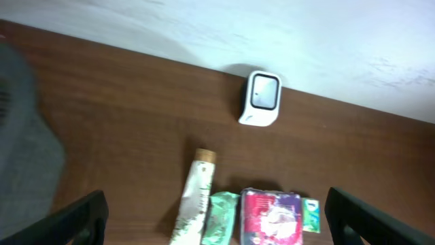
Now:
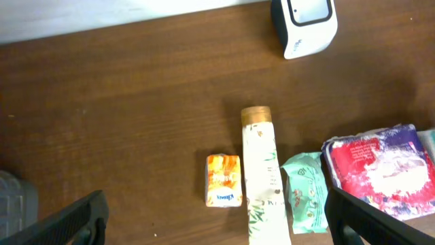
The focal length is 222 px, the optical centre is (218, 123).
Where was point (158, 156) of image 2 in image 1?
[124, 160]
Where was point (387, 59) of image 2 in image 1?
[301, 147]
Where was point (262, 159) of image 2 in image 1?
[198, 187]
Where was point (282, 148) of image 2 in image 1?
[215, 184]
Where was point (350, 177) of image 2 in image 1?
[250, 217]
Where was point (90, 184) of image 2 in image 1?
[62, 164]
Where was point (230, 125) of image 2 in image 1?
[185, 155]
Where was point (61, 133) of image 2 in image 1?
[52, 117]
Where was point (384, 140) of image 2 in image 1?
[278, 199]
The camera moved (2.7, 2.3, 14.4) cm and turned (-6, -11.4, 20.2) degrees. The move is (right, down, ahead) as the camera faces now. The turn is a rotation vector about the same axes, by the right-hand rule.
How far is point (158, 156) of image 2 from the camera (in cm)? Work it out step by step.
In image 1: (124, 160)
Lens distortion: small
With the camera's turn undone = (124, 160) rotated by (6, 11.4, -20.2) degrees = (186, 156)
Shift in x = 186 - 158 = 28 px
Pixels from centre = 186 - 218 = -32 px
Depth = (focal length · move right - pixels from centre · move ahead) / shift = (222 · 2.7 - (-32) · 14.4) / 28 = (599.4 - (-460.8)) / 28 = 1060.2 / 28 = 37.9 cm
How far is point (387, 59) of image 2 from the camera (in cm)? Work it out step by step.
In image 1: (301, 147)
Lens distortion: small
With the camera's turn undone = (301, 147) rotated by (6, 11.4, -20.2) degrees = (355, 84)
Shift in x = 355 - 387 = -32 px
Pixels from centre = 355 - 218 = 137 px
Depth = (focal length · move right - pixels from centre · move ahead) / shift = (222 · 2.7 - 137 · 14.4) / (-32) = (599.4 - 1972.8) / (-32) = -1373.4 / (-32) = 42.9 cm
